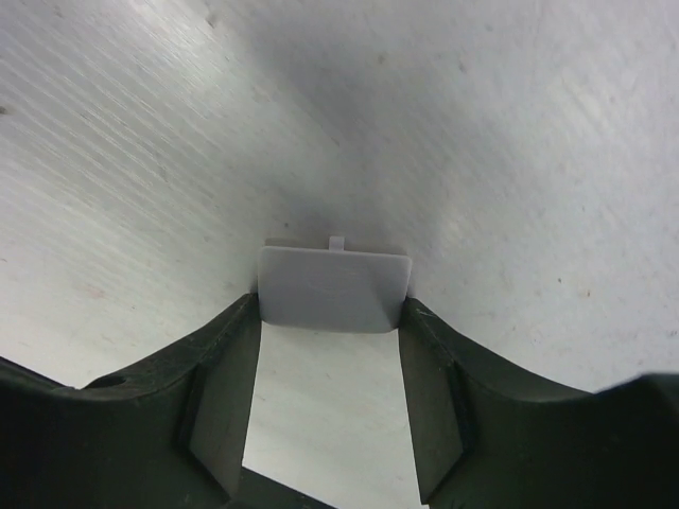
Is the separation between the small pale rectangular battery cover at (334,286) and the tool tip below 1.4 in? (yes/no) Yes
